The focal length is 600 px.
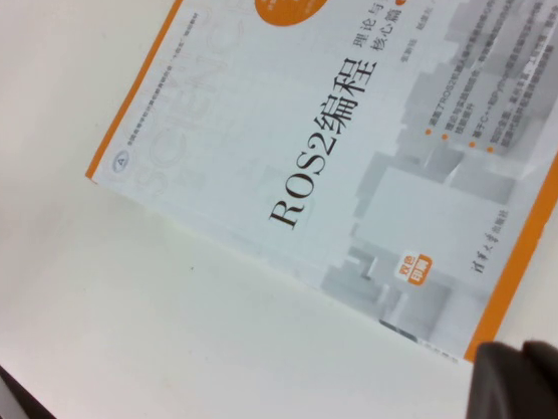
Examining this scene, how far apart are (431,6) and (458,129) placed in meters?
0.070

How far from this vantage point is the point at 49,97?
19.16 inches

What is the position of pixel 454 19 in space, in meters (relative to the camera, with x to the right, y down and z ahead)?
(0.086, -0.094, 0.305)

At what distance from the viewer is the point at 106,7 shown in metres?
0.500

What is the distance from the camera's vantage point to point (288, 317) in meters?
0.339

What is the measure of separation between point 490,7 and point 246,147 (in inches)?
5.51

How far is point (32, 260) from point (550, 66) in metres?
0.350

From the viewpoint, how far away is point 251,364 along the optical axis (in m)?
0.338

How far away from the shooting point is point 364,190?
0.295 metres

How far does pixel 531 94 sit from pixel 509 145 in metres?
0.025

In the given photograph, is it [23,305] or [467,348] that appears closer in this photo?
[467,348]

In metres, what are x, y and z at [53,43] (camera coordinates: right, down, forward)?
(-0.189, -0.139, 0.511)

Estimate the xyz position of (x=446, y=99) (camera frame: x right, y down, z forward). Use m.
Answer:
(0.080, -0.052, 0.293)

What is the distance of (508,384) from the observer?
9.2 cm

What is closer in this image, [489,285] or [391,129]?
[489,285]

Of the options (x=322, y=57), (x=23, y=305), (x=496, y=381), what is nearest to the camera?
(x=496, y=381)

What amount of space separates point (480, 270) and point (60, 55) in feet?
1.276

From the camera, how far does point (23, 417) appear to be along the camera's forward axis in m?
0.388

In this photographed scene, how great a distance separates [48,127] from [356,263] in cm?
30.2

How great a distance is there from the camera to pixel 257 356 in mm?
338

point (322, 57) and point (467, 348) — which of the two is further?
point (322, 57)

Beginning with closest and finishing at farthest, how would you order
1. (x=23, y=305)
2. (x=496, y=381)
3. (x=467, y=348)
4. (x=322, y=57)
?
(x=496, y=381), (x=467, y=348), (x=322, y=57), (x=23, y=305)

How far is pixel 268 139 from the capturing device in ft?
1.075
